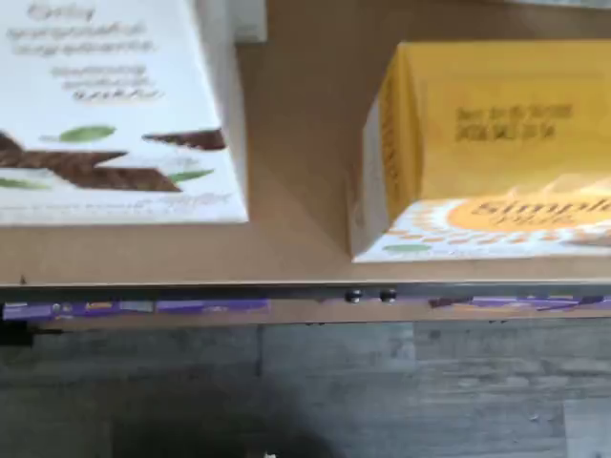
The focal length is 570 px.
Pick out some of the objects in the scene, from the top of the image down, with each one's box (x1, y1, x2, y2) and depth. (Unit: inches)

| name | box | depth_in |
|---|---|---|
| white box | [0, 0, 247, 225] | 5.5 |
| yellow box | [349, 41, 611, 262] | 5.9 |

